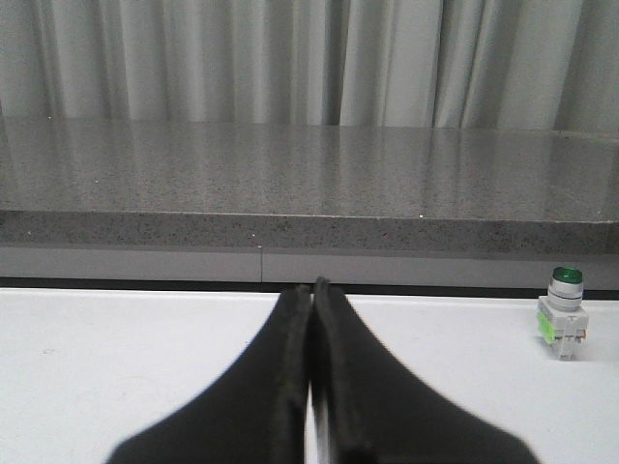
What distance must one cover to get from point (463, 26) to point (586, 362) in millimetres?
783

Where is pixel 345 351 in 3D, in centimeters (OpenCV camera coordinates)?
(0.6, 2.5, 8.5)

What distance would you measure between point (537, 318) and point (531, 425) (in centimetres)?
12.4

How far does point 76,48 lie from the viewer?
104.4 centimetres

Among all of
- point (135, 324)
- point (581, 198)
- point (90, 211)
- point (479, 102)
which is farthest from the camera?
point (479, 102)

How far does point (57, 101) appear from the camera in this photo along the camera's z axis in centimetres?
109.7

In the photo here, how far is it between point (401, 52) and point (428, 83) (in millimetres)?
90

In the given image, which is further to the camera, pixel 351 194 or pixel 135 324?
pixel 351 194

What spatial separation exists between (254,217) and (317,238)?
72 millimetres

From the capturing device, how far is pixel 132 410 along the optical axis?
1.208ft

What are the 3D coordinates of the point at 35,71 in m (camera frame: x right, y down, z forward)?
(-0.615, -0.312, 1.071)

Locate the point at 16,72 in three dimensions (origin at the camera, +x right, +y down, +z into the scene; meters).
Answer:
(-0.645, -0.305, 1.051)

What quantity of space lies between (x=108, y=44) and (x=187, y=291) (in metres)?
0.761

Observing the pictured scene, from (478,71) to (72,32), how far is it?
2.899ft

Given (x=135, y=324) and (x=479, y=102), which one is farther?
(x=479, y=102)

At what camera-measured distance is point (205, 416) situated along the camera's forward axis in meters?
0.065

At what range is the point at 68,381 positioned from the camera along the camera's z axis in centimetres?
39.7

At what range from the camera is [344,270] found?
0.543 m

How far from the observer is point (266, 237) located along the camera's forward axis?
0.517 meters

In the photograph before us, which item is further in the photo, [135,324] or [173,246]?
[173,246]

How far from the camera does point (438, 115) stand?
1089 millimetres

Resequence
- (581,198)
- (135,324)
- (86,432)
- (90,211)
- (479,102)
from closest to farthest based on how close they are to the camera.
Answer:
(86,432), (135,324), (90,211), (581,198), (479,102)

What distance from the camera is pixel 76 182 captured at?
2.015 feet
